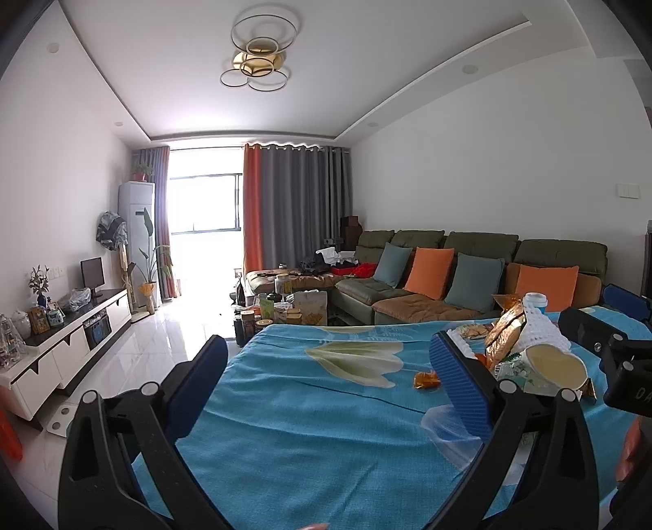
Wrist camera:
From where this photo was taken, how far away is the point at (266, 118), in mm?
2754 mm or so.

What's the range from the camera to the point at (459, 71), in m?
I'd say 1.478 m.

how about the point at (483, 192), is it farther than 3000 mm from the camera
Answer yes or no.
No.

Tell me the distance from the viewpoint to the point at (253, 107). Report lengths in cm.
238.1 cm, roughly.

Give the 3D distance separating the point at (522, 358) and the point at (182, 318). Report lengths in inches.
Around 118.8 in, point to point.

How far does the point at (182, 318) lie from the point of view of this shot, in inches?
Close to 97.8 in.

